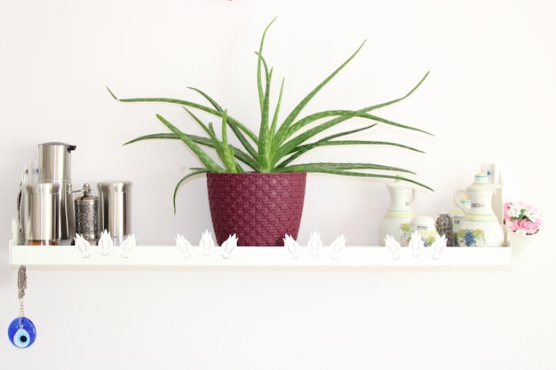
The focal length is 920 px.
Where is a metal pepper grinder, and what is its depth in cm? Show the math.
Location: (88, 216)
Opposite edges: (85, 184), (91, 244)
Span in the image = sqrt((91 - 85)^2 + (244 - 184)^2) = 60 px
True span ≈ 10.1 cm
Distance from the camera = focal length * true span / span in the image = 920 * 10.1 / 60 = 154.9 cm
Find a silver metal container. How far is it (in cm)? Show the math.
Location: (61, 177)
Opposite edges: (51, 142), (70, 243)
Span in the image = sqrt((70 - 51)^2 + (243 - 142)^2) = 103 px
True span ≈ 17.6 cm
Distance from the camera = focal length * true span / span in the image = 920 * 17.6 / 103 = 157.2 cm
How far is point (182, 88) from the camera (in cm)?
168.2
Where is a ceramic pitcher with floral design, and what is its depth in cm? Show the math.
Location: (479, 215)
Opposite edges: (475, 176), (481, 246)
Span in the image = sqrt((481 - 475)^2 + (246 - 176)^2) = 70 px
True span ≈ 12.0 cm
Distance from the camera = focal length * true span / span in the image = 920 * 12.0 / 70 = 157.7 cm
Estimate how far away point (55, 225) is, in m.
1.52
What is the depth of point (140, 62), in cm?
167.6
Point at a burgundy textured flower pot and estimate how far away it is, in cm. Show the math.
Location: (256, 206)
Opposite edges: (210, 207), (302, 205)
Span in the image = sqrt((302 - 210)^2 + (207 - 205)^2) = 92 px
True span ≈ 15.0 cm
Distance from the camera = focal length * true span / span in the image = 920 * 15.0 / 92 = 150.0 cm
